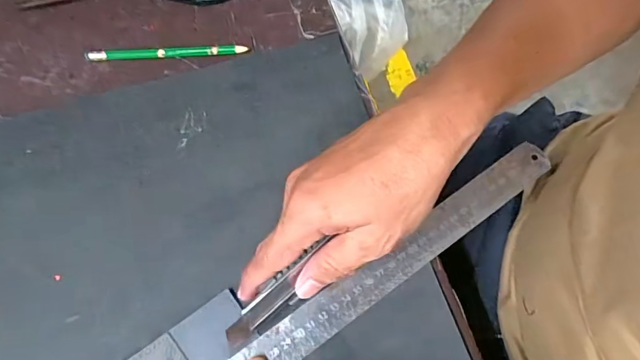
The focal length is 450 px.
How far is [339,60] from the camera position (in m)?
0.38

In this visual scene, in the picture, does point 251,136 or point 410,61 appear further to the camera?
point 410,61

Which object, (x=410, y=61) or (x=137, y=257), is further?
(x=410, y=61)

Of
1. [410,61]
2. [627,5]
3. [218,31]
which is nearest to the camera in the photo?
[627,5]

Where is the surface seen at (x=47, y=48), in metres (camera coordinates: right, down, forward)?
(-0.242, -0.116, 0.399)

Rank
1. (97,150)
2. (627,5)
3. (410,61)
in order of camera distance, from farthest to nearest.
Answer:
(410,61) → (97,150) → (627,5)

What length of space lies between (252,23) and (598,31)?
271 millimetres

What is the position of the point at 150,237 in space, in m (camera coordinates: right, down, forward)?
(-0.125, 0.043, 0.331)

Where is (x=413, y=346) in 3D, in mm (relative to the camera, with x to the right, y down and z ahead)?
(63, 114, 306)

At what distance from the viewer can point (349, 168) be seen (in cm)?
24.7

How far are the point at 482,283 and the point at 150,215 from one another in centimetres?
30.9

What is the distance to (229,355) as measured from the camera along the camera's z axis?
0.973 ft

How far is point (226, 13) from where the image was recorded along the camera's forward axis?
1.330ft

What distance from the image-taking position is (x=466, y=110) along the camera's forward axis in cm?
24.6

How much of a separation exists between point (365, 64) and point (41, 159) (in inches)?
36.25

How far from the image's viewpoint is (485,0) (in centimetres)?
143.1

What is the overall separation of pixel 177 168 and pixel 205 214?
45mm

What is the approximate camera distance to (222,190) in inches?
13.54

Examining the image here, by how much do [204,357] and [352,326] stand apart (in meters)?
0.10

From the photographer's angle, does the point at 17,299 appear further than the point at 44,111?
No

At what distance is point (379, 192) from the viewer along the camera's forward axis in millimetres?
240

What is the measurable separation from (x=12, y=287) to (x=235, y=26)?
0.27 m

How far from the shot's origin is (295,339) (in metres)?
0.30
